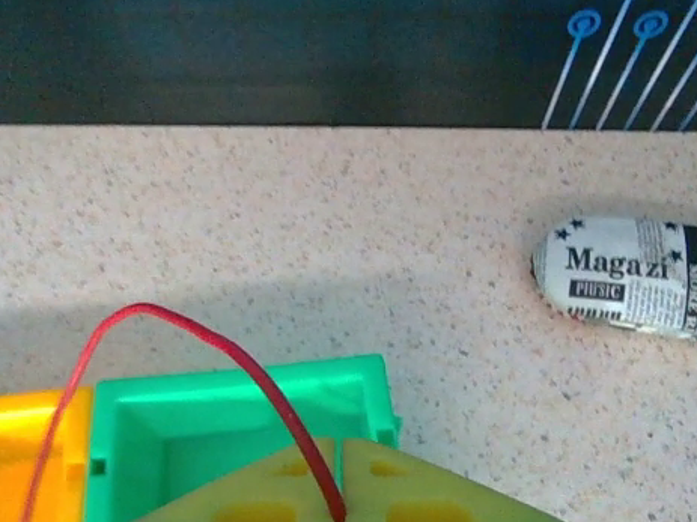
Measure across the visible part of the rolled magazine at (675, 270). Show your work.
Real size ≈ 6.0 cm
Edges: (668, 334), (681, 224)
Size in pixels = √((681 - 668)² + (334 - 224)²) = 111 px
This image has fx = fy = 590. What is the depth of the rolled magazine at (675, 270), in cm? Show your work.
Depth = focal length · real size / size in pixels = 590 · 6.0 / 111 = 31.9 cm
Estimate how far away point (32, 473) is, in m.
0.30
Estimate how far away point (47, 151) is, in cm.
40.4
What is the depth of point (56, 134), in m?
0.41
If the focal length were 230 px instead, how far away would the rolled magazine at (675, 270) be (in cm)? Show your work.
Depth = focal length · real size / size in pixels = 230 · 6.0 / 111 = 12.4 cm
